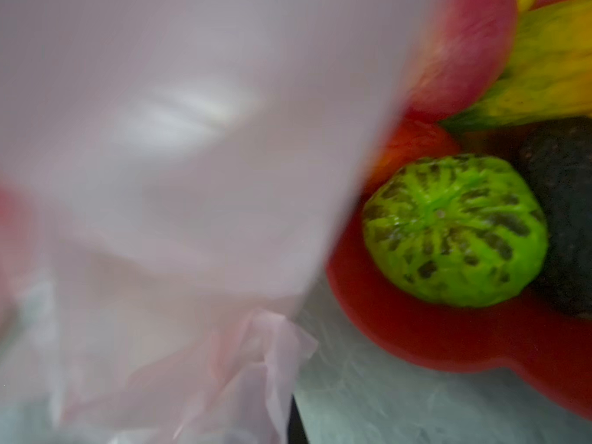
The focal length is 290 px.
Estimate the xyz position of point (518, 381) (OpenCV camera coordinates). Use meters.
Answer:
(0.112, 0.076, 0.162)

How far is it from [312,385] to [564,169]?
0.163 m

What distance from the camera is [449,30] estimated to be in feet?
0.368

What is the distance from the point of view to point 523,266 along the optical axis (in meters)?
0.114

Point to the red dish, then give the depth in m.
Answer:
(540, 357), 0.126 m

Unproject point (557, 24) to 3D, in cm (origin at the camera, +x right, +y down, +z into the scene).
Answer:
(10.9, -7.8, 13.1)

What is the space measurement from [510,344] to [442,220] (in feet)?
0.178

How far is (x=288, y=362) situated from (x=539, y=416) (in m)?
0.145

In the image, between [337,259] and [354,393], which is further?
[354,393]

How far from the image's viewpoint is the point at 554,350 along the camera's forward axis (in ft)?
0.424

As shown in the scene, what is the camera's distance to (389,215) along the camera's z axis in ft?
0.432

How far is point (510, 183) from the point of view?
122mm

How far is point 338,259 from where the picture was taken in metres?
0.152

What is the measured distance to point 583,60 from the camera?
0.420ft

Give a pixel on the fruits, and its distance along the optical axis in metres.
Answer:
(454, 227), 0.121 metres

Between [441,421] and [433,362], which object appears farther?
[441,421]

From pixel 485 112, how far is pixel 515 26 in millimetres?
40

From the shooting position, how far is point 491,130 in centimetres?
17.5

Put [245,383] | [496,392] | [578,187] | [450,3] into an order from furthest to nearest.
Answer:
[496,392] > [578,187] > [450,3] > [245,383]
